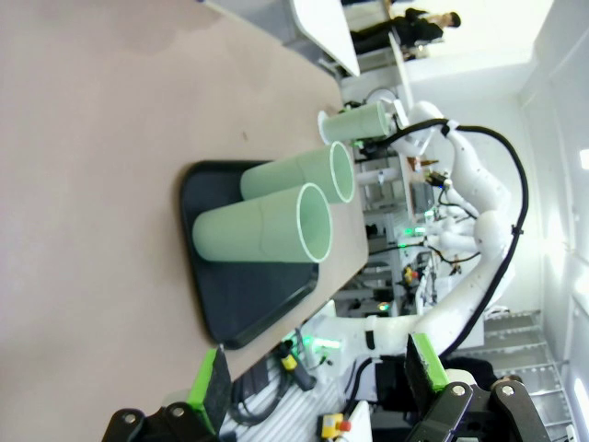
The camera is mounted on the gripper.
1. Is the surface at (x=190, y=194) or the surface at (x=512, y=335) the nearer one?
The surface at (x=190, y=194).
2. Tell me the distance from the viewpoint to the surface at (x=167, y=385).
Approx. 34.0 cm.
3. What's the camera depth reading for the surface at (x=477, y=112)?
Approx. 394.3 cm.
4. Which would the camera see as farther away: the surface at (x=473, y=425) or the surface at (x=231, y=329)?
The surface at (x=231, y=329).
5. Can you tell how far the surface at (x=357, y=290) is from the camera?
Approx. 252.6 cm.
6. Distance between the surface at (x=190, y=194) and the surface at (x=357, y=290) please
Approx. 226.5 cm.
